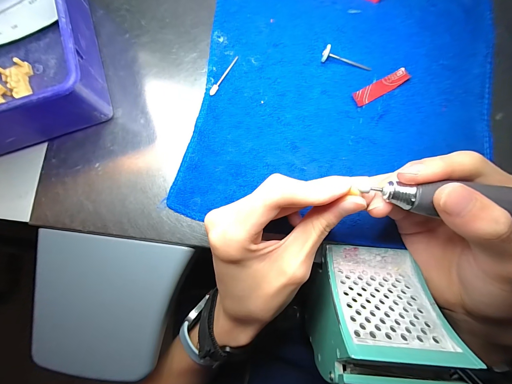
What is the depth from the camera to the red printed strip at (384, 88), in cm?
22.4
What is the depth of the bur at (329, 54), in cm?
22.3
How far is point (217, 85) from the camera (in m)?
0.231
